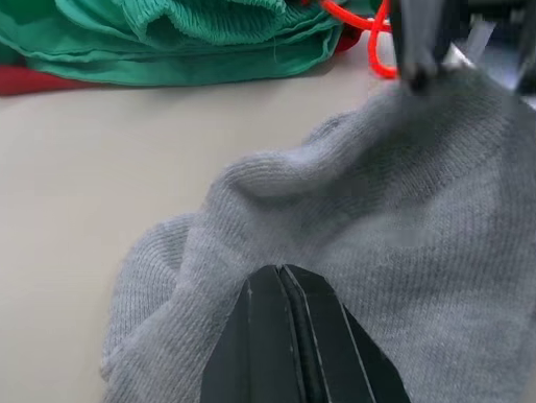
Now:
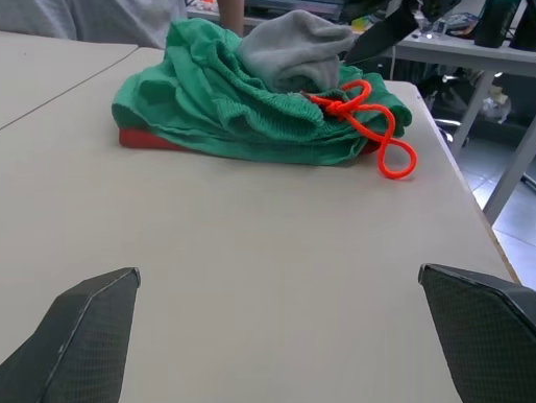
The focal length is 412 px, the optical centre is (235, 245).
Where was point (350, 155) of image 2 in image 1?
[325, 54]
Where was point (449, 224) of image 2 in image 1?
hidden
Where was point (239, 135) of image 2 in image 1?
[165, 48]
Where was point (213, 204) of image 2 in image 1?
[140, 161]
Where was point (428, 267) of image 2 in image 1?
on the gripper
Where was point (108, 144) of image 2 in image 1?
out of view
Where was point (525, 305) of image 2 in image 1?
on the gripper
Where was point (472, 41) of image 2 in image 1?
out of view
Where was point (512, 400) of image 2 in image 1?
on the gripper
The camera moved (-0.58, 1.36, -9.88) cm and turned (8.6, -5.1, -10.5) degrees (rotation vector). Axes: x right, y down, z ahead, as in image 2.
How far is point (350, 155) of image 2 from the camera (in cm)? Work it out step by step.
In image 1: (325, 54)
Lens distortion: small
Without the rotation = (325, 54) rotated by (-8.6, 5.1, 10.5) degrees = (386, 142)
Parallax in x = 386 - 350 = 36 px
Pixels from centre = 386 - 235 = 151 px
Depth = (focal length * move right - pixels from centre * move ahead) / parallax = (412 * (-0.58) - 151 * (-9.88)) / 36 = (-238.96 - (-1491.88)) / 36 = 1252.92 / 36 = 34.8 cm
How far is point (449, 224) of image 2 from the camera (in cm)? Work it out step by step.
In image 1: hidden, so can't triangulate
Estimated depth ~ 30.2 cm
